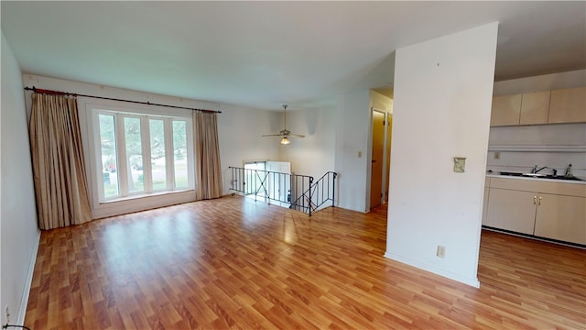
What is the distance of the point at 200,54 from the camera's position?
2.66 metres

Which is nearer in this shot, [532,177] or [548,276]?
[548,276]

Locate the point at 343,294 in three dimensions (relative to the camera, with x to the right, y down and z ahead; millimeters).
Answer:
(476, 1213, 2086)

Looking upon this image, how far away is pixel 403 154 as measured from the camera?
102 inches

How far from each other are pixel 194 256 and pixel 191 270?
1.14ft

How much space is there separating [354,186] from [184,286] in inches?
139

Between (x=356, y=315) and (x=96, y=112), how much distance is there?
527 centimetres

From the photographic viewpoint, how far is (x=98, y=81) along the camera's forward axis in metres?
3.79

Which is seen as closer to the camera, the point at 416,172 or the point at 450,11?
the point at 450,11

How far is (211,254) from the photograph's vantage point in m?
2.86

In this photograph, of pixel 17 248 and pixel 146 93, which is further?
pixel 146 93

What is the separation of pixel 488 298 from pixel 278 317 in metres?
1.92

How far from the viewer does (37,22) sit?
198 cm

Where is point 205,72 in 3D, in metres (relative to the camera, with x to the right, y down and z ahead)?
(-1.30, -1.37, 3.32)

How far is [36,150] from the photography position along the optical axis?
3432 millimetres

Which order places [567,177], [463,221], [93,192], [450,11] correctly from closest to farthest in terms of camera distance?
[450,11]
[463,221]
[567,177]
[93,192]

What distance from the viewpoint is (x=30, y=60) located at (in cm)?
286

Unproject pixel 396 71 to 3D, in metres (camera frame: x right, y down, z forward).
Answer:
(1.19, -1.07, 2.56)

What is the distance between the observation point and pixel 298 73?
11.1ft

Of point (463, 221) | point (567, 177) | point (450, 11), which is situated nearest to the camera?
point (450, 11)

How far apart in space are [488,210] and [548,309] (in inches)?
78.7

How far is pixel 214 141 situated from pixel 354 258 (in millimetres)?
4420

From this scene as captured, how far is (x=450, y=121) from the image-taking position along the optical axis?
227cm
